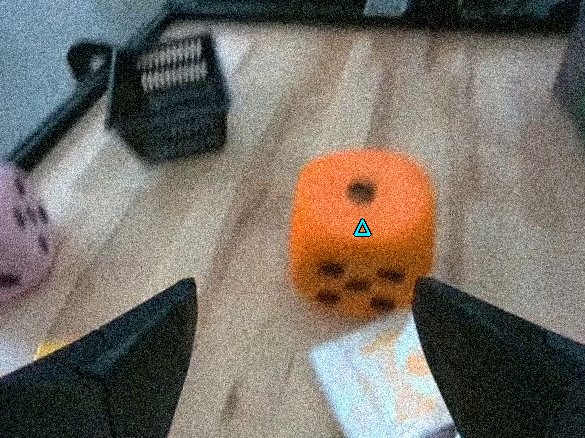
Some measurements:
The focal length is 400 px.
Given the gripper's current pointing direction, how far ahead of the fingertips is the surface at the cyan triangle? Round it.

4 in

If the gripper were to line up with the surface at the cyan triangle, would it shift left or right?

Right

